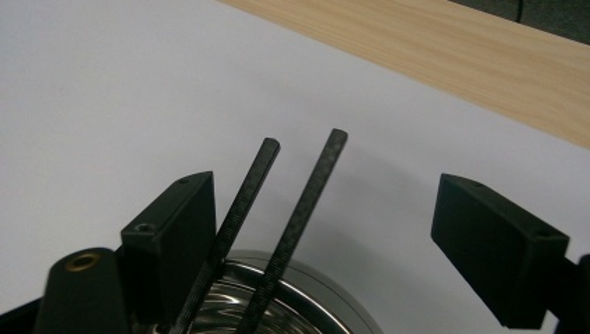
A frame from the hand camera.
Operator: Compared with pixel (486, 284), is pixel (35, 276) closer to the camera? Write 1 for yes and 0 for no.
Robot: 0
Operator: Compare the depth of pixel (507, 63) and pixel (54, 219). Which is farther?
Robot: Pixel (507, 63).
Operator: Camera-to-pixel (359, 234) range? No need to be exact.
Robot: Around 157 millimeters.
